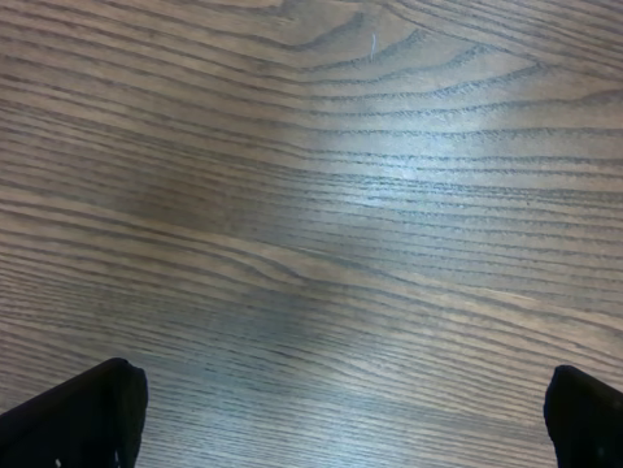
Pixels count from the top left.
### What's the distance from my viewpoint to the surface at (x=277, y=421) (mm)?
~233 millimeters

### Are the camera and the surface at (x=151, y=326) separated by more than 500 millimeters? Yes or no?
no

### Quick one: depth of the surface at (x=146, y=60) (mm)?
~208 millimeters

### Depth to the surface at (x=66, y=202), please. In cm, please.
~21.7 centimeters

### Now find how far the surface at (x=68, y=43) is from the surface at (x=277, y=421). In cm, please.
~21.8 centimeters

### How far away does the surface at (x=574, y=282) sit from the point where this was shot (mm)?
~222 millimeters

